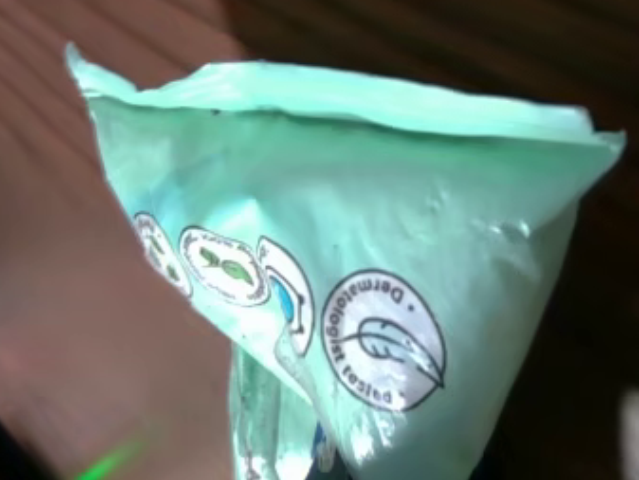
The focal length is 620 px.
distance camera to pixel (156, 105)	106 millimeters
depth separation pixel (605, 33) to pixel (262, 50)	42 millimeters
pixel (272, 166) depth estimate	86 millimeters
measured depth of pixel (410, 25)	87 millimeters
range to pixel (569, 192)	69 millimeters
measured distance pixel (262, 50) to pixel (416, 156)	48 millimeters
